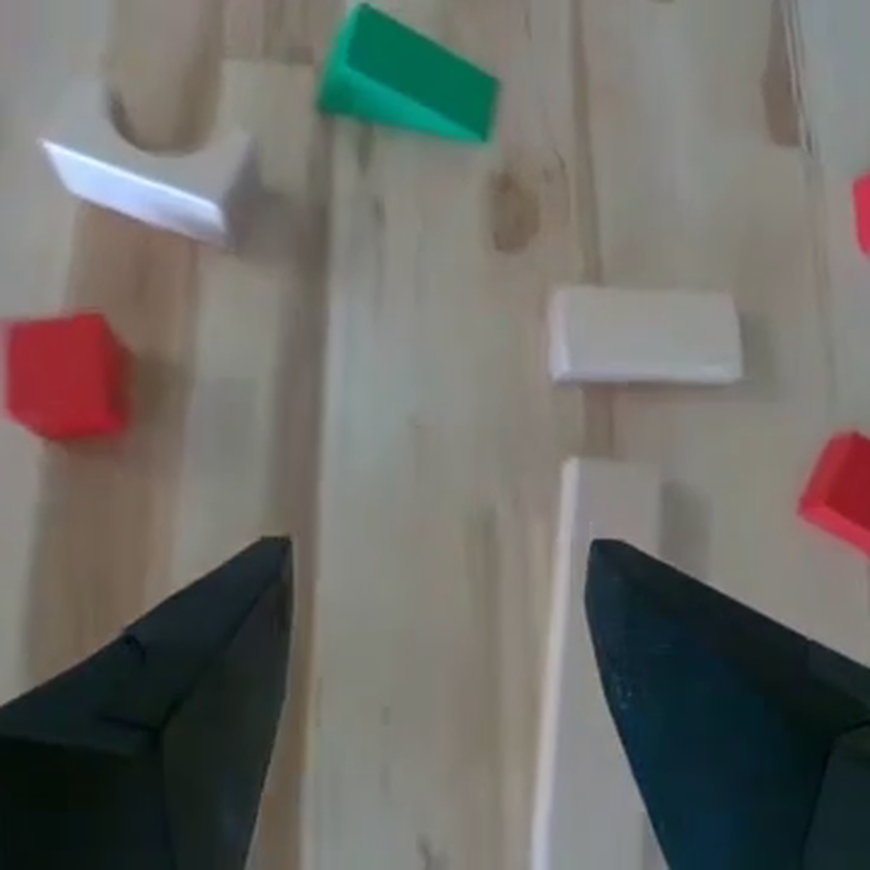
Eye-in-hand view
- L/R offset from the jaws to the green block at x=402, y=83: 0.4 centimetres left.
- the plain wood block at x=588, y=810 in-plane TCP correction: 5.1 centimetres right, 12.8 centimetres down.
- the plain wood block at x=588, y=810 forward offset from the gripper tips along the gripper's axis: 8.5 centimetres.
- fingers to the plain wooden block at x=631, y=337 forward along the tool axis: 15.7 centimetres.
- lateral move to align with the plain wooden block at x=631, y=337: 7.1 centimetres right.
